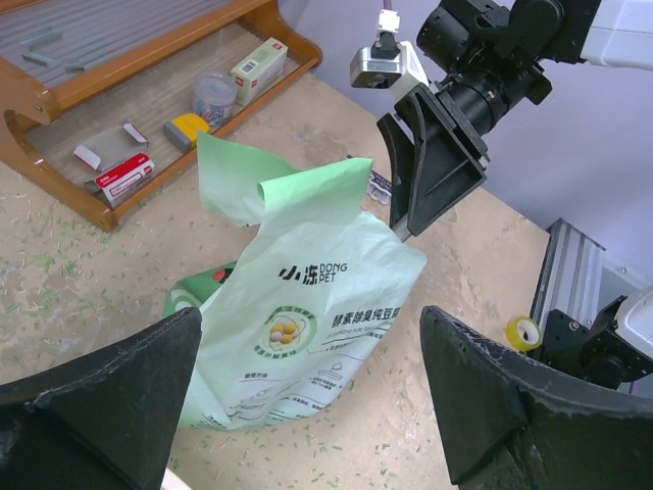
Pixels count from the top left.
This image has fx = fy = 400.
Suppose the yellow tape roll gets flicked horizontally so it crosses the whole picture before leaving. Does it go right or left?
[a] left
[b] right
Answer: [a] left
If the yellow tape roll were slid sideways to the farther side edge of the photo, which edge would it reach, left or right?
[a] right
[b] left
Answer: [b] left
